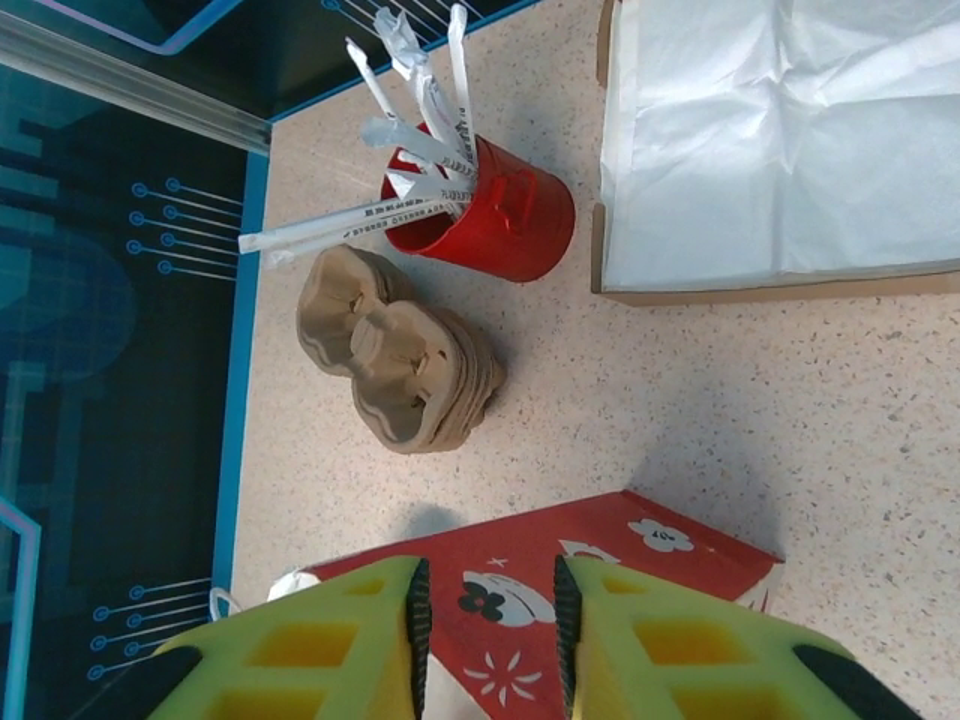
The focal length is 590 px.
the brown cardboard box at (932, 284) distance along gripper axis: 20.3 centimetres
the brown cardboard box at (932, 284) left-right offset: right by 21.6 centimetres
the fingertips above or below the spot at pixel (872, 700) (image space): above
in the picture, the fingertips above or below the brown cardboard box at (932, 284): below
